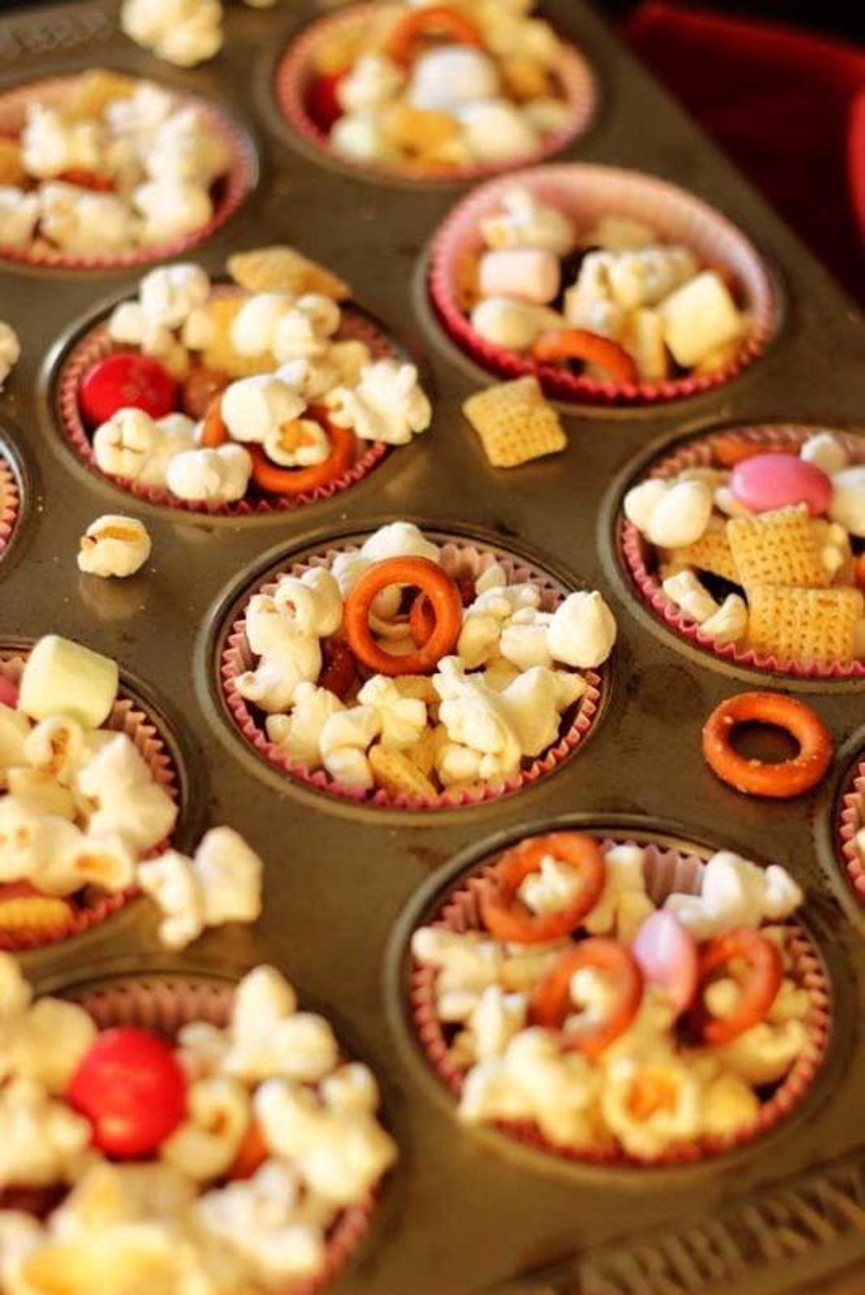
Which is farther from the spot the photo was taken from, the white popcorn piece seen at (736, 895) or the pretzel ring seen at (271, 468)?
The pretzel ring.
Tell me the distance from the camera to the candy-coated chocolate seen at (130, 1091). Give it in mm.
278 mm.
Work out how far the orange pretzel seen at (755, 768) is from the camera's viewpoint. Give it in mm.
315 mm.
